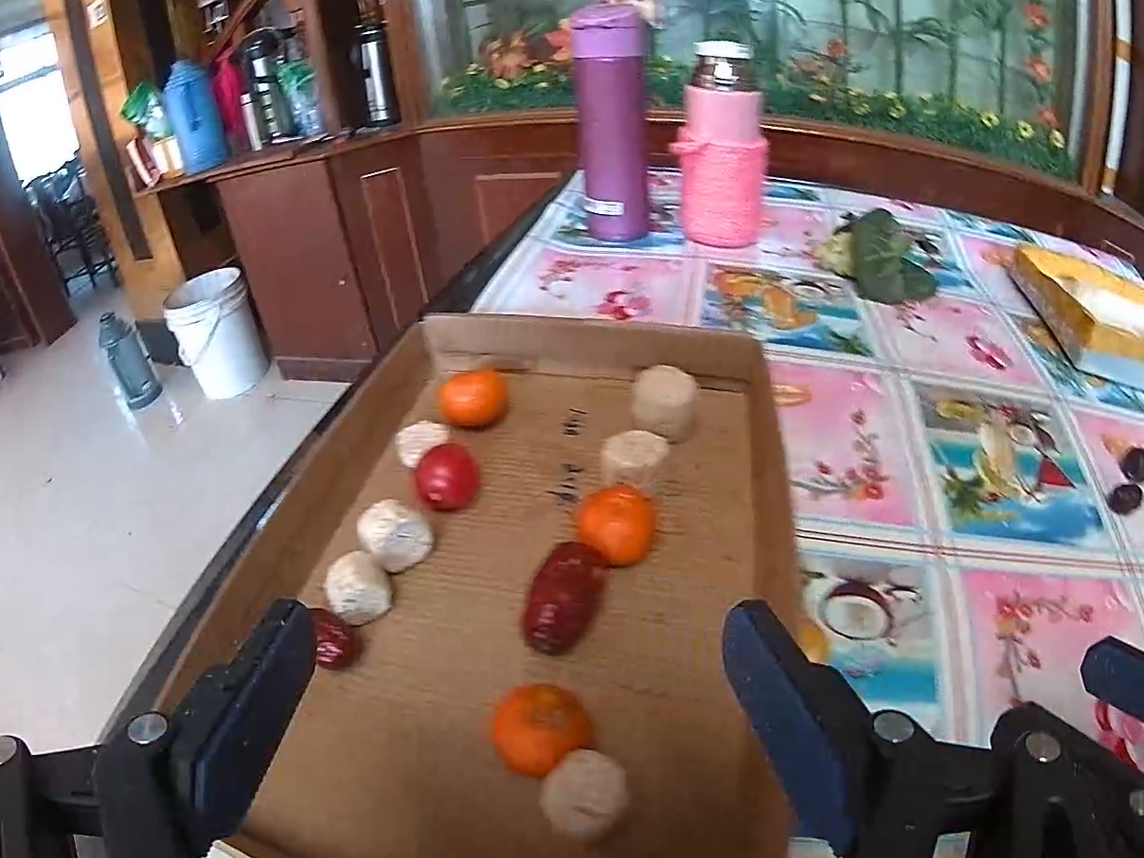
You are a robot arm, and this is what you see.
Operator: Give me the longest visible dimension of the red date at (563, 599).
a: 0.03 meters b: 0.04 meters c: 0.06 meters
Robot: b
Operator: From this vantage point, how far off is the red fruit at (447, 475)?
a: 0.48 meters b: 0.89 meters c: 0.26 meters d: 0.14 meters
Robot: c
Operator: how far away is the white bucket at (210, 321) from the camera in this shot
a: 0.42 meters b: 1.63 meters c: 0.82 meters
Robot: b
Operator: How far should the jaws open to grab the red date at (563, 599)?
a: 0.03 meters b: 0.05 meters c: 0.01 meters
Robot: a
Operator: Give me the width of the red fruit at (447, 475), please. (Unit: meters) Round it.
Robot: 0.03 meters
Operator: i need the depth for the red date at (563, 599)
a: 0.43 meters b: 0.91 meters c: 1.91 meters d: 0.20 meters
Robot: d
